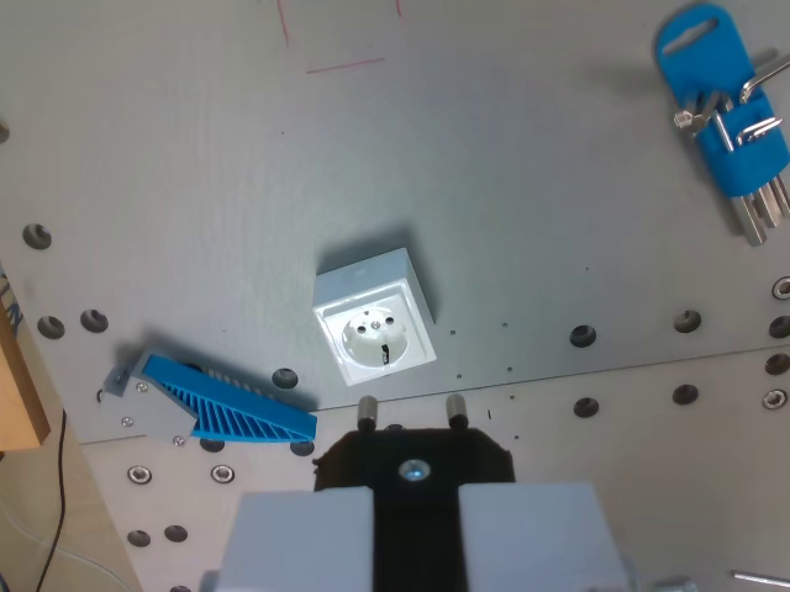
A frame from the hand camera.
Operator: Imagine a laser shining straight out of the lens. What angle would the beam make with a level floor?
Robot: Roughly 62°
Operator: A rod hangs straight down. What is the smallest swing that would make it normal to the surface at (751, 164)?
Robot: Roughly 8°
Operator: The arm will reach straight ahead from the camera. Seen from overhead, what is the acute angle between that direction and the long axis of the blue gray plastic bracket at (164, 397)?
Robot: Roughly 65°
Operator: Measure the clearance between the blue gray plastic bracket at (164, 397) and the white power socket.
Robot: Roughly 6.0 cm
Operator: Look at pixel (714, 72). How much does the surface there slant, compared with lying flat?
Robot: Roughly 6°
